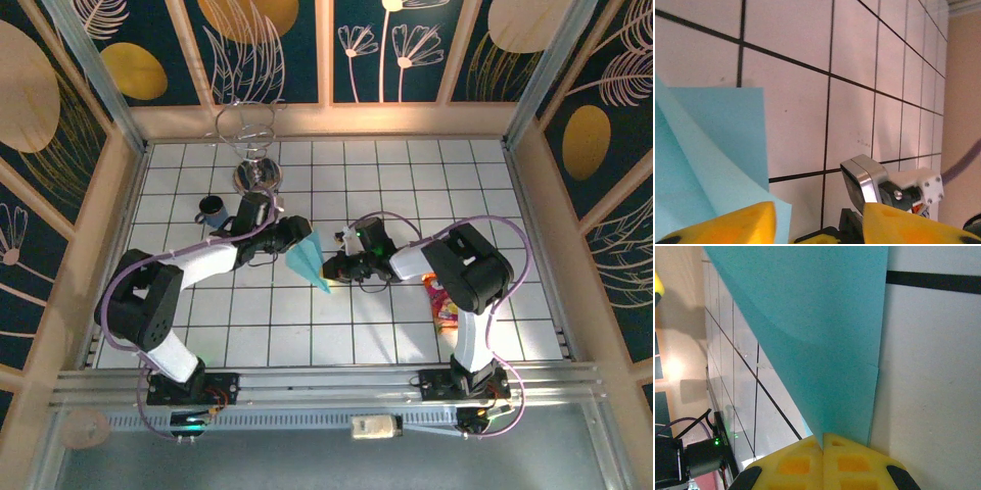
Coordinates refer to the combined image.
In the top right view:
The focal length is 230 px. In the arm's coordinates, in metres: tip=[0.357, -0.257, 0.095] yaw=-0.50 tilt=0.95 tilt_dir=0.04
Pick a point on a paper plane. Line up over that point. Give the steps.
Paper plane: at (696, 158)
Going straight down, the gripper lands at: (719, 180)
Offset right in the picture ≈ -0.014 m
Offset up in the picture ≈ 0.017 m
Picture right, in the arm's axes = (cos(yaw), sin(yaw)) = (cos(-0.50), sin(-0.50)) = (0.878, -0.479)
Picture up, in the arm's axes = (-sin(yaw), cos(yaw)) = (0.479, 0.878)
Move = offset right * picture right + offset up * picture up = -0.014 * (0.878, -0.479) + 0.017 * (0.479, 0.878) = (-0.004, 0.022) m
Target = tip + move = (0.357, -0.257) + (-0.004, 0.022) = (0.353, -0.235) m
Length of the move = sqrt((-0.004)^2 + 0.022^2) = 0.022 m
Lined up already (within 0.02 m)? 0.022 >= 0.02, so no
